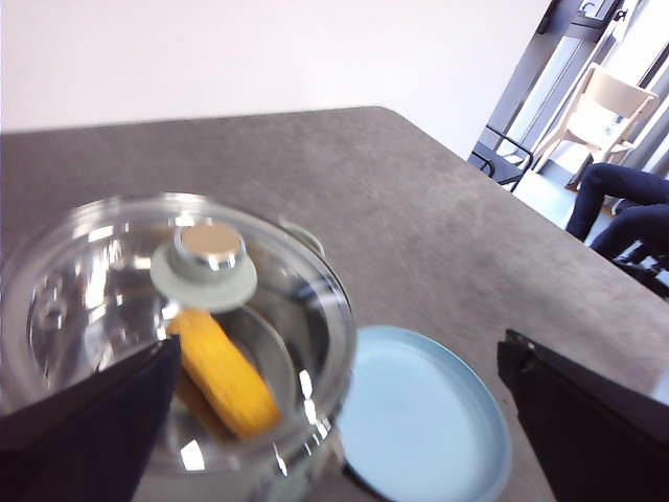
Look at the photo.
<question>How far from the camera would you say pixel 375,355 is, in cm? Roughly is fine. Answer in a sentence.</question>
<answer>It's roughly 53 cm from the lens.</answer>
<question>What's the distance from my viewpoint to pixel 106,76, in cm? Roughly is fine. Tell me briefly.</question>
<answer>Close to 68 cm.</answer>
<question>For pixel 557,250 and pixel 226,300, which is farther from the camera? Tell me briefly.</question>
<answer>Pixel 557,250.</answer>
<question>How much more distant from the viewpoint is pixel 477,133 than pixel 290,89, in cm? Roughly is fine. Answer in a sentence.</question>
<answer>I'd say 73 cm.</answer>
<question>How far is pixel 261,456 from me, looking through this camera, in cm? Roughly is fine. Tell me briefly.</question>
<answer>Around 28 cm.</answer>
<question>Find the real distance, not the image one, between pixel 261,456 and pixel 290,89. [cm] Roughly is fine. Tell me briefly.</question>
<answer>Looks like 79 cm.</answer>
<question>If you stretched a string from pixel 375,355 straight to pixel 106,76, how long would it be, in cm? Roughly is fine. Tell me briefly.</question>
<answer>~55 cm</answer>
